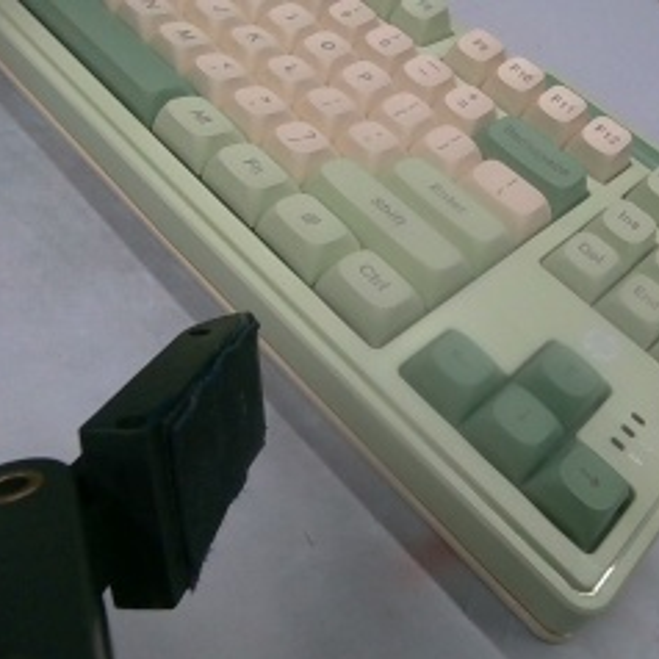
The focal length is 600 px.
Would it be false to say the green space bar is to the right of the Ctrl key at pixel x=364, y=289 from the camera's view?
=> yes
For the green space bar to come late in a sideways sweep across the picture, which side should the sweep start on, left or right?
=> right
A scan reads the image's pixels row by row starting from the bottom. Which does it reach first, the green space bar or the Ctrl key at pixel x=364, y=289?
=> the Ctrl key
